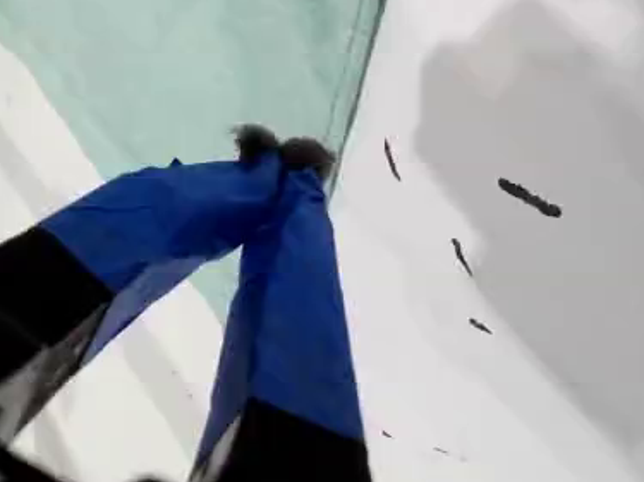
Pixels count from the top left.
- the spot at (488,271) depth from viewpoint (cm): 20.7
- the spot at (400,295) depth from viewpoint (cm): 23.3
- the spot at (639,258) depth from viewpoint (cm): 17.5
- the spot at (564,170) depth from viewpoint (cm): 18.4
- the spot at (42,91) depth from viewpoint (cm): 40.8
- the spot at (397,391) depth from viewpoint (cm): 24.2
